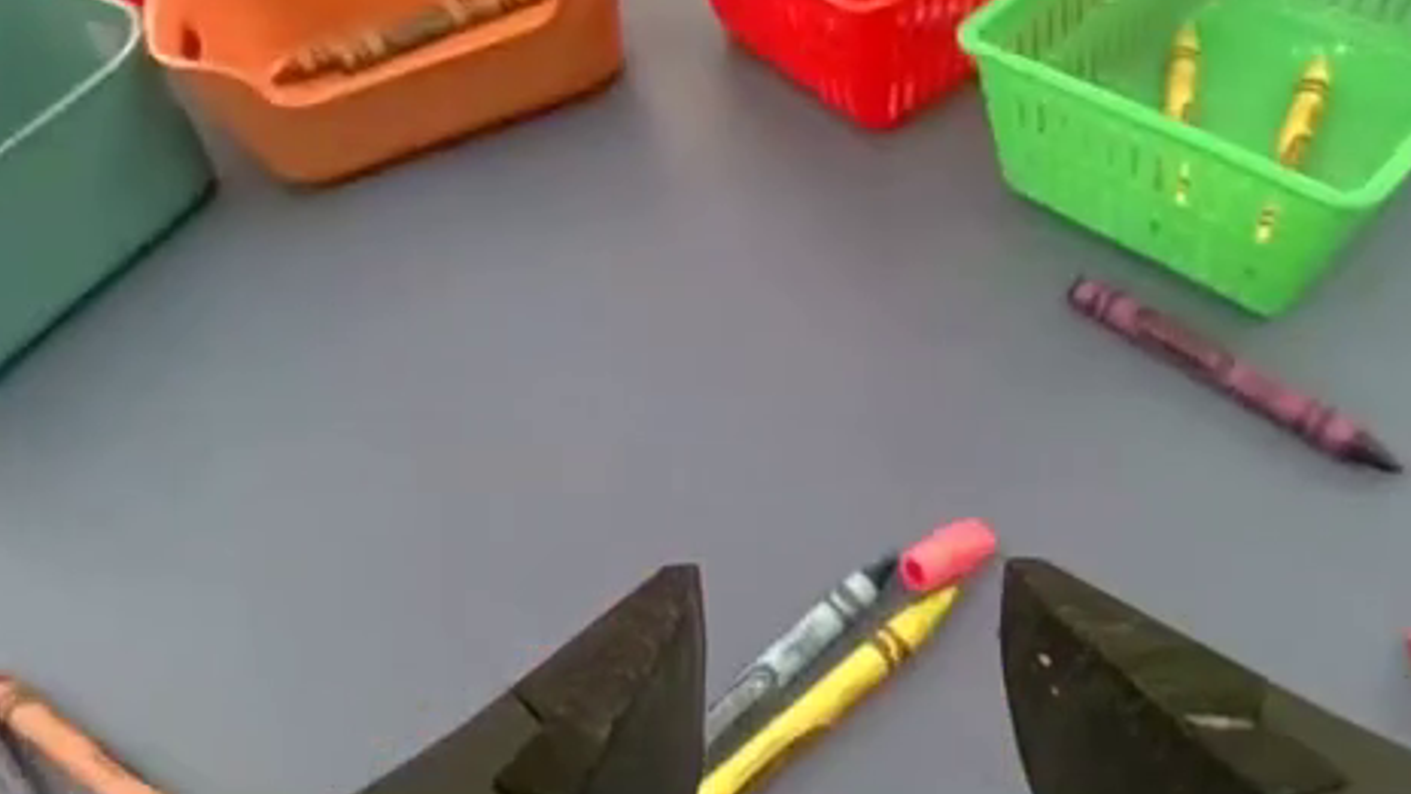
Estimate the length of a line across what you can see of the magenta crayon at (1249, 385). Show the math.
True span ~ 8.9 cm
Endpoints: (1075, 289), (1399, 469)
Apparent span = sqrt((1399 - 1075)**2 + (469 - 289)**2) = 371 px
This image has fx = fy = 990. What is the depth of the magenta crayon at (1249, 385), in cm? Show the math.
Depth = focal length * true span / apparent span = 990 * 8.9 / 371 = 23.7 cm
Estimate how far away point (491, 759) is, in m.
0.065
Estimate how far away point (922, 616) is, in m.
0.222
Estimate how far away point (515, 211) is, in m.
0.331
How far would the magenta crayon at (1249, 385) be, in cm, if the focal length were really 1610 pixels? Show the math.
Depth = focal length * true span / apparent span = 1610 * 8.9 / 371 = 38.6 cm
